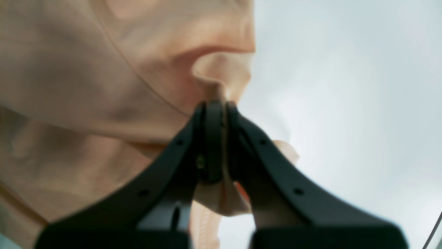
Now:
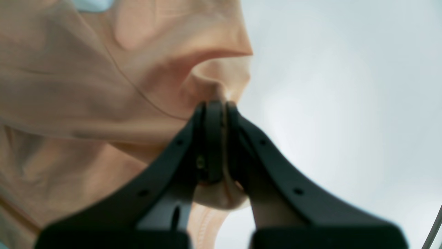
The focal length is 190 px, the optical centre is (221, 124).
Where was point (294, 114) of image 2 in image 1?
[306, 92]
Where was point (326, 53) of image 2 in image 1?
[345, 24]
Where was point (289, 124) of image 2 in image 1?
[301, 104]
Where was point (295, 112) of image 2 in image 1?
[308, 91]
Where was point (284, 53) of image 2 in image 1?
[299, 23]
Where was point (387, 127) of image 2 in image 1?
[405, 110]
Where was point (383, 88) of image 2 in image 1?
[404, 66]
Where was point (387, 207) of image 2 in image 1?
[398, 195]
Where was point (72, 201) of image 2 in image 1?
[64, 179]
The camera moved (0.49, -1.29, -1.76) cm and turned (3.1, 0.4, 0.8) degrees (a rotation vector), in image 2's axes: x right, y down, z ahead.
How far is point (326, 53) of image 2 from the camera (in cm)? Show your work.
Same point in image 1: (345, 24)
Lens distortion: small
Corrected for the turn = (345, 24) rotated by (-3.1, -0.4, -0.8) degrees = (339, 36)
Shift in y = 36 - 53 = -17 px
Pixels from centre = 36 - 124 = -88 px
Depth = (focal length * move down - pixels from centre * move ahead) / shift = (190 * (-1.29) - (-88) * (-1.76)) / (-17) = (-245.1 - 154.88) / (-17) = -399.98 / (-17) = 23.5 cm
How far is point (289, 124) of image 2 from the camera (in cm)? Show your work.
Same point in image 1: (301, 104)
Lens distortion: small
Corrected for the turn = (301, 104) rotated by (-3.1, -0.4, -0.8) degrees = (299, 113)
Shift in y = 113 - 124 = -11 px
Pixels from centre = 113 - 124 = -11 px
Depth = (focal length * move down - pixels from centre * move ahead) / shift = (190 * (-1.29) - (-11) * (-1.76)) / (-11) = (-245.1 - 19.36) / (-11) = -264.46 / (-11) = 24.0 cm
